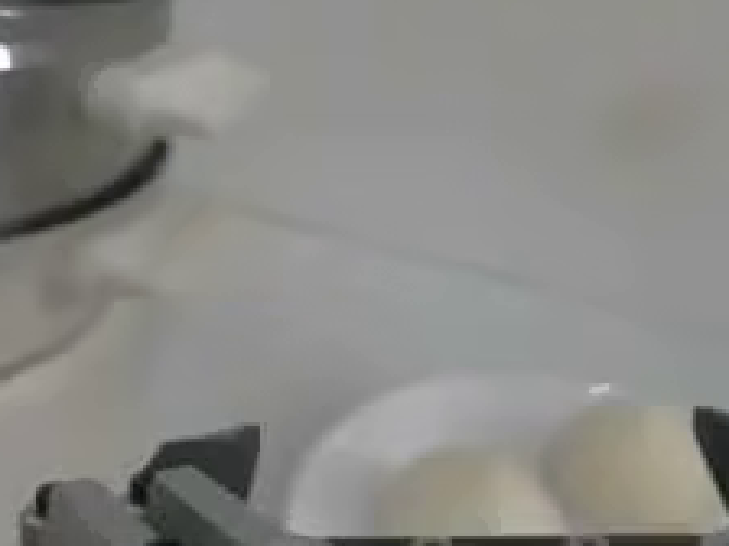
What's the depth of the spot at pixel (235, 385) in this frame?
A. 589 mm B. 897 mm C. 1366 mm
A
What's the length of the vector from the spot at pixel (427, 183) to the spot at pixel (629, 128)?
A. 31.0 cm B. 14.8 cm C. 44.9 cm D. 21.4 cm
B
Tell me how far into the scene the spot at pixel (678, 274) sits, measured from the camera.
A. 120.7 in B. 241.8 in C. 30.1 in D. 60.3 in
C
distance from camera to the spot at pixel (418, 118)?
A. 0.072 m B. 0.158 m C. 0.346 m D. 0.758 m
D
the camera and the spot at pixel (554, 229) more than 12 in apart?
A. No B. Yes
B
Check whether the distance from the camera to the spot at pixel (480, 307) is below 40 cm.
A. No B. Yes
A
